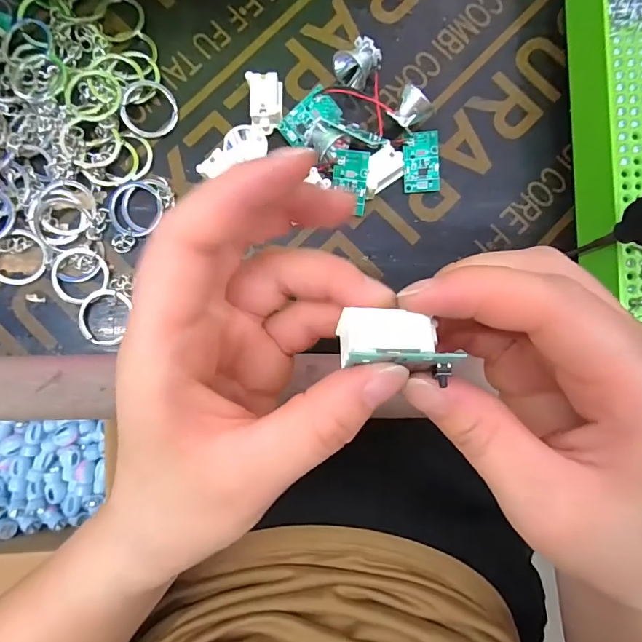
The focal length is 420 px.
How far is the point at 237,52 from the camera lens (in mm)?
244

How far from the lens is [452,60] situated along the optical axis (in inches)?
9.63

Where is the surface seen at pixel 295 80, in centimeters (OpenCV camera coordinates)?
(-1.4, -13.8, 24.3)

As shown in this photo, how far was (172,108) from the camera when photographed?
0.236 meters

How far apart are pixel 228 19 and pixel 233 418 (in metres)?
0.236

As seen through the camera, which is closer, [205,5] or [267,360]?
[267,360]

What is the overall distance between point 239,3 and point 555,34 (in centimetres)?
18.5

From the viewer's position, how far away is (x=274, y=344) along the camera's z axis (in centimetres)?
15.3

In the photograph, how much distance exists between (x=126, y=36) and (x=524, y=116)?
0.761 feet

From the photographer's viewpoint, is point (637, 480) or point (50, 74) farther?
point (50, 74)

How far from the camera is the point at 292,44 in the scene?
24.4 centimetres

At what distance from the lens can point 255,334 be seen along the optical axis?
0.149m

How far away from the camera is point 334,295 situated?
0.446 ft

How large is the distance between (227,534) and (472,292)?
0.316 ft

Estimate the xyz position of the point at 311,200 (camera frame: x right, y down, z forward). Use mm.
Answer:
(-3, -35, 123)

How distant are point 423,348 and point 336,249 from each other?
0.421 ft

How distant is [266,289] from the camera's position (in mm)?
144

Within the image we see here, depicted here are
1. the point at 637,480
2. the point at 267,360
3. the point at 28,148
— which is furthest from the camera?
the point at 28,148

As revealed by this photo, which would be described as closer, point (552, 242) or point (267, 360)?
point (267, 360)

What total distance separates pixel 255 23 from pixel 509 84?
151mm

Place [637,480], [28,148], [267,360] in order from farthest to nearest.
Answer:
[28,148] > [267,360] > [637,480]

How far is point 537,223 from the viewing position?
0.238m

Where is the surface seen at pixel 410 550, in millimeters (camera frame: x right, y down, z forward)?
(58, 149, 274)
